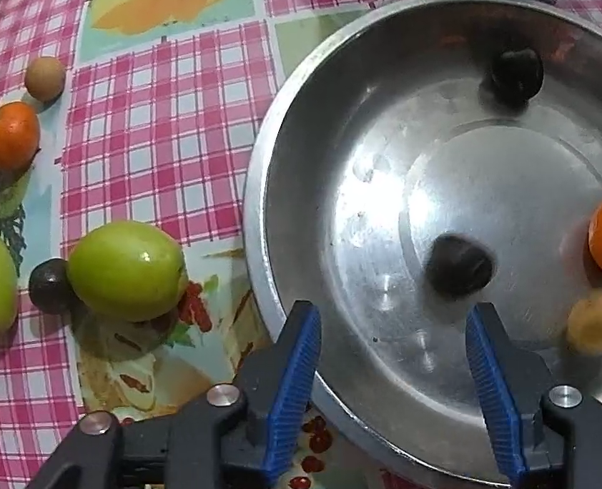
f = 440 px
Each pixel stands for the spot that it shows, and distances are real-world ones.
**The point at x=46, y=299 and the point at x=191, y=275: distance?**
6.8 centimetres

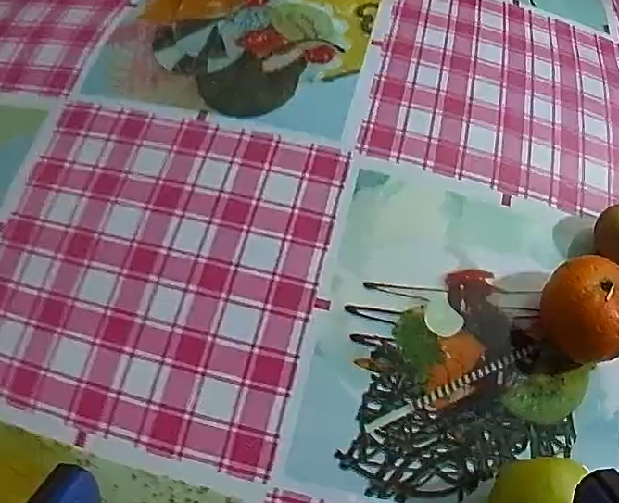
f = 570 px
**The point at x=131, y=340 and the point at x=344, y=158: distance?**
10.2 centimetres

